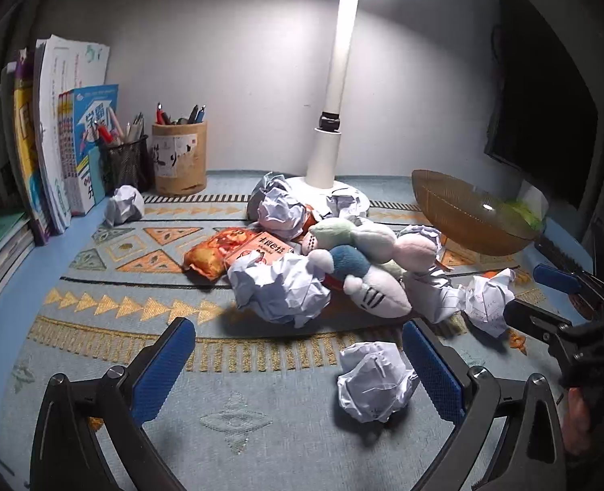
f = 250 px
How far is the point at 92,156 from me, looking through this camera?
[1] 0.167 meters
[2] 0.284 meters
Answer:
[2] 0.284 meters
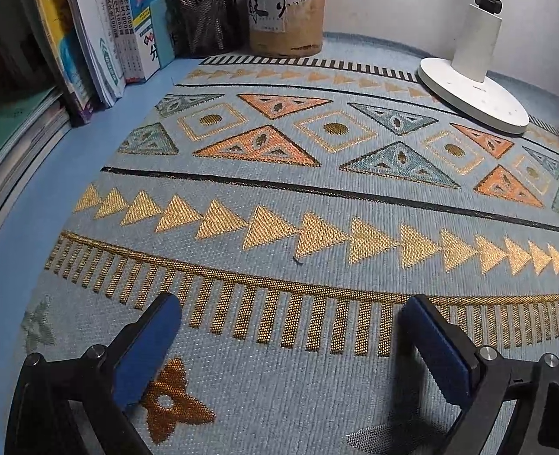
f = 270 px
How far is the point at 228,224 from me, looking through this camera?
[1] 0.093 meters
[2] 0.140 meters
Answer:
[2] 0.140 meters
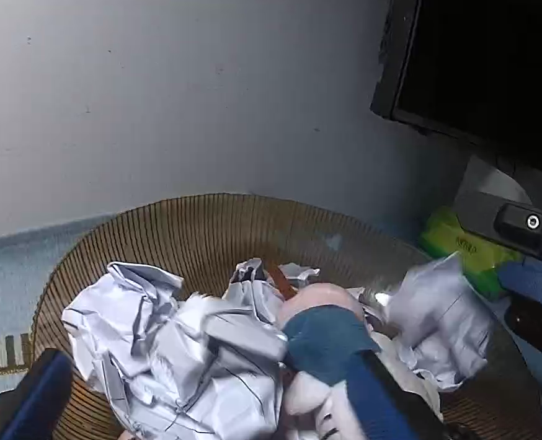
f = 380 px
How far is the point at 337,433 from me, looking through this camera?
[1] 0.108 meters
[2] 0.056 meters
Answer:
[1] 0.108 meters
